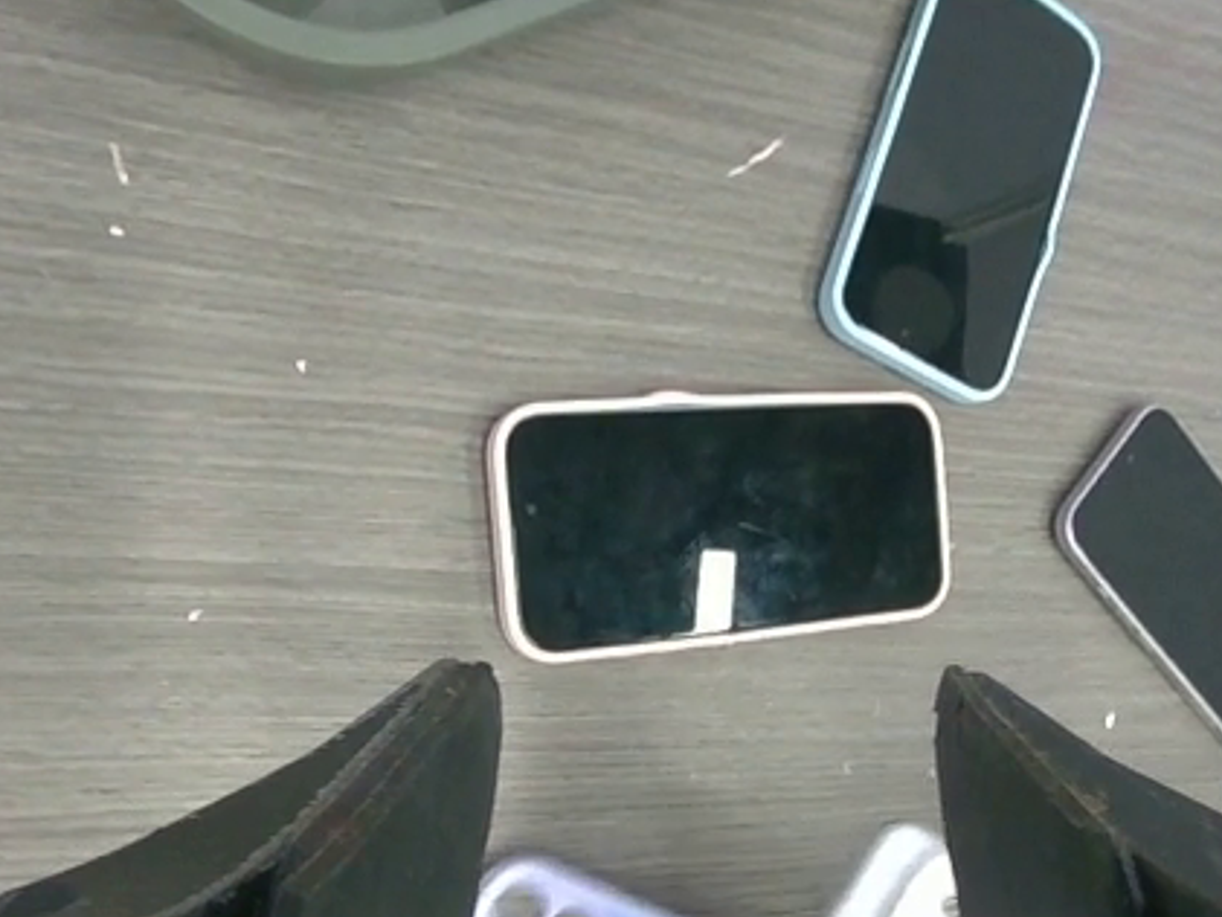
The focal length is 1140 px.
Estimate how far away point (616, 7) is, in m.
0.351
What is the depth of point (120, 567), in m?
0.292
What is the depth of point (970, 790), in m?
0.128
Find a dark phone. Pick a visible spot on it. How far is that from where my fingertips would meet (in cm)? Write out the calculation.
Where the fingertips would meet: at (714, 689), depth ~ 14.9 cm
Dark phone: at (700, 520), depth ~ 34.6 cm
Forward = object depth - fingertip depth = 34.6 - 14.9 = 19.7 cm
Right of the fingertips ~ -0.9 cm
Down from the fingertips ~ -2.7 cm
Total distance = sqrt(forward**2 + right**2 + down**2) = sqrt(19.7**2 + (-0.9)**2 + (-2.7)**2) = 19.9 cm
